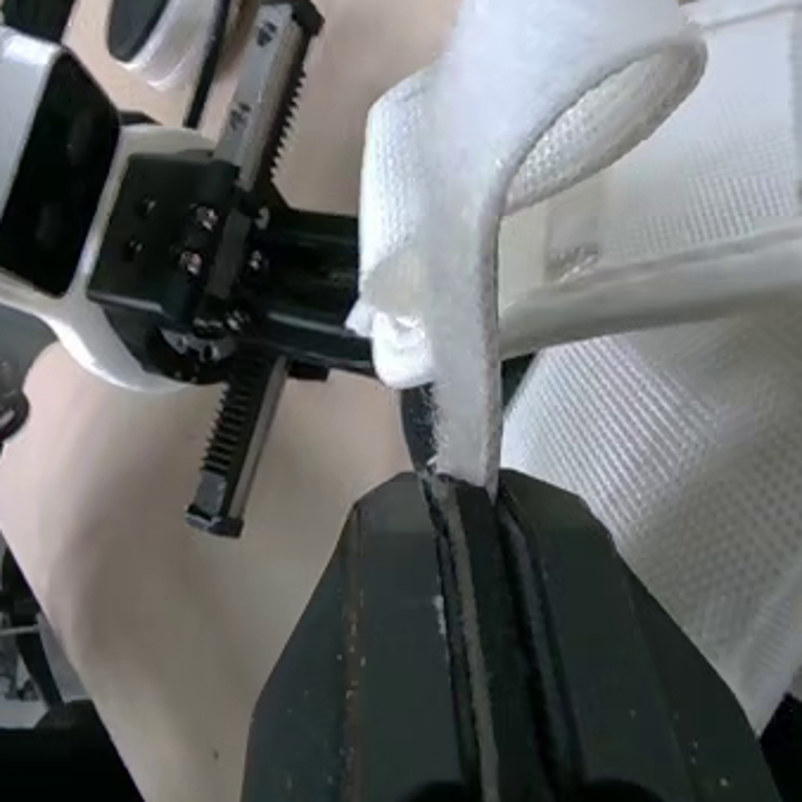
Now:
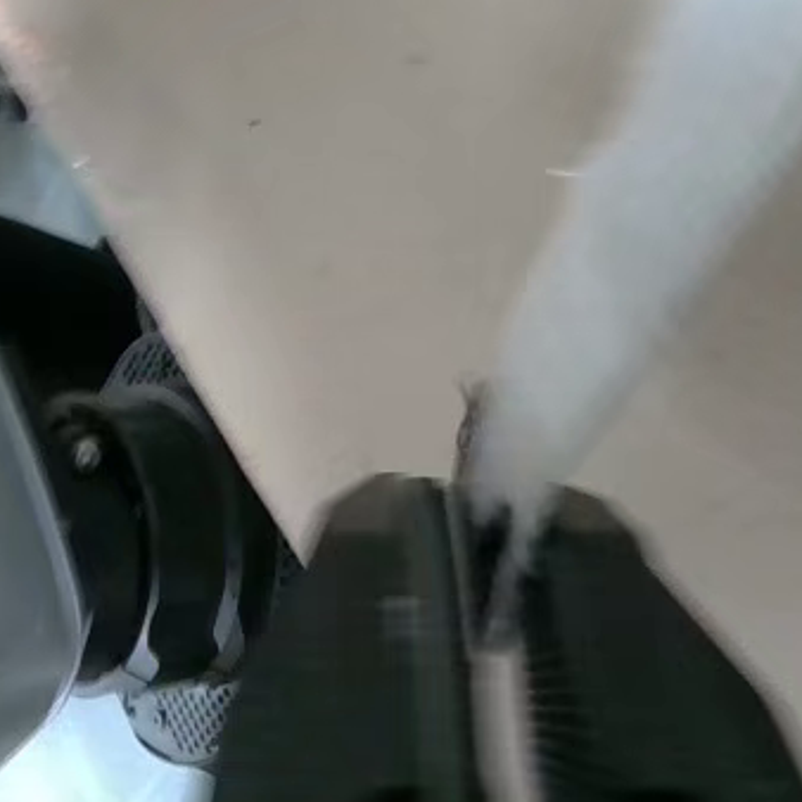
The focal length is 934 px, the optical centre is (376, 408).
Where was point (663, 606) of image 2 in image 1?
on the gripper
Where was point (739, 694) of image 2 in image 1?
on the gripper
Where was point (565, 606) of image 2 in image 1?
on the gripper
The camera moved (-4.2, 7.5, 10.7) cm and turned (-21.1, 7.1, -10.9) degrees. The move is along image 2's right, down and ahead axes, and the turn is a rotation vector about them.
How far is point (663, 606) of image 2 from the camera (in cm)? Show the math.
Same point in image 1: it moves with the camera, so can't triangulate
Depth ≈ 7.3 cm
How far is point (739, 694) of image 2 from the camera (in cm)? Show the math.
Same point in image 1: it moves with the camera, so can't triangulate
Depth ≈ 6.7 cm
